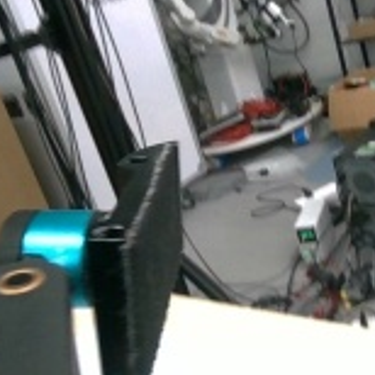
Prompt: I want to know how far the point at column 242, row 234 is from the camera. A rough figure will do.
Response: About 216 cm

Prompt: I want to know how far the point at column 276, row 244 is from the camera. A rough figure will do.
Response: About 200 cm

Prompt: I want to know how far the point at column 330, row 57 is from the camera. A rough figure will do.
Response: About 322 cm

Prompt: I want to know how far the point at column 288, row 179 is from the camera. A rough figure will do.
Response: About 251 cm

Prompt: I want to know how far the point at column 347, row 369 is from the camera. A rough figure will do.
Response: About 48 cm

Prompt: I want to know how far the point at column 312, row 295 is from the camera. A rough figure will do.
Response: About 165 cm

